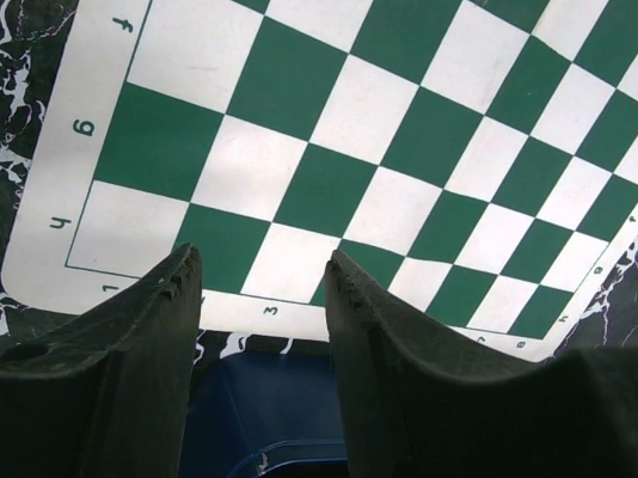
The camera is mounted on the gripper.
Operator: how far forward along the tool axis is the board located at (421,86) relative to the finger tips
(Unit: inches) No need to be exact.
Robot: ~3 inches.
Operator: Would you say the board is left or right of the gripper?
Robot: Right.
